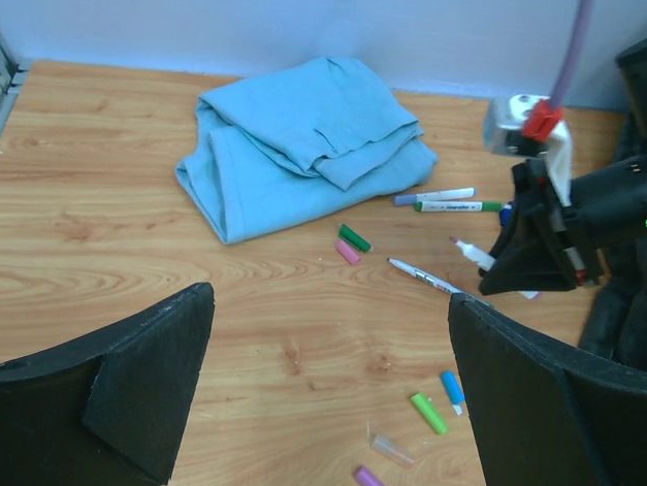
Do you think the spot at 466,465 or the spot at 31,70 is closer to the camera?
Answer:
the spot at 466,465
Do you think the spot at 373,177 or the spot at 449,474 is closer to the camera?
Answer:
the spot at 449,474
Do you think the spot at 602,22 or the spot at 555,323 is closer to the camera?
Answer:
the spot at 555,323
